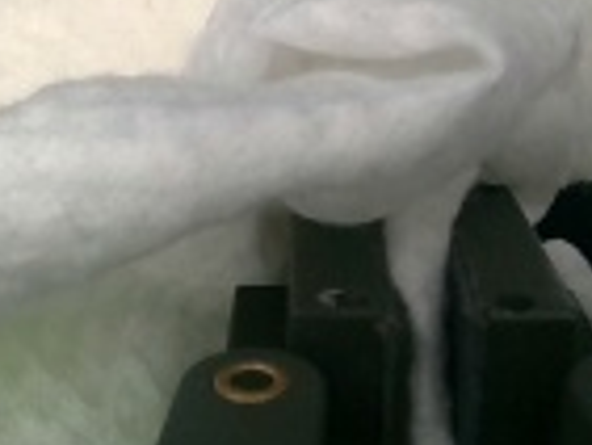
distance from camera to the spot at pixel (350, 363)?
(1) 3.0 inches
(2) 10.4 inches
(3) 19.3 inches
(4) 5.6 inches
-> 1
distance from camera to the white wipe located at (254, 123)?
(1) 3.3 inches
(2) 1.5 inches
-> 1
distance from camera to the spot at pixel (409, 69)?
(1) 5.4 inches
(2) 3.4 inches
-> 2
distance from camera to the spot at pixel (60, 220)?
(1) 2.2 inches
(2) 3.2 inches
-> 2
distance from camera to the spot at pixel (249, 216)?
(1) 8.1 inches
(2) 5.4 inches
(3) 3.6 inches
-> 3
distance from camera to the spot at pixel (174, 304)?
(1) 2.3 inches
(2) 6.0 inches
(3) 3.7 inches
(4) 9.9 inches
-> 3
At what distance from the camera does the spot at pixel (296, 27) appear?
(1) 3.3 inches
(2) 2.3 inches
(3) 1.7 inches
-> 1
Looking at this photo, what's the depth of the spot at pixel (94, 81)?
(1) 1.6 inches
(2) 0.8 inches
(3) 3.3 inches
-> 3
